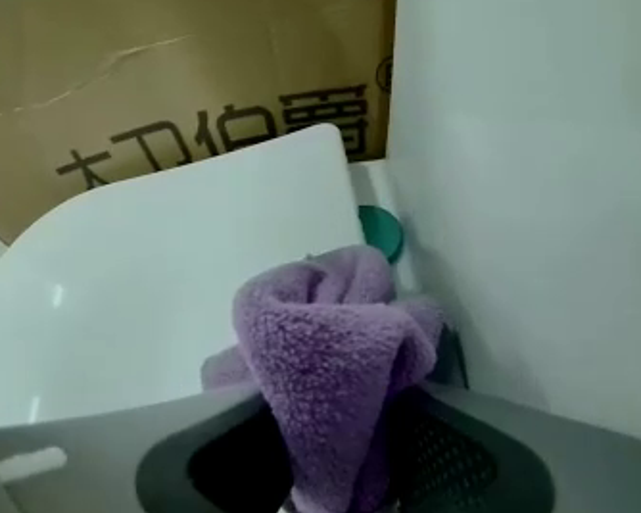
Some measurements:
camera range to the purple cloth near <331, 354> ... 8 cm
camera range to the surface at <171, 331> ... 19 cm
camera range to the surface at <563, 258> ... 6 cm
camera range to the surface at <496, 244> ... 10 cm
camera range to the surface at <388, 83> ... 22 cm
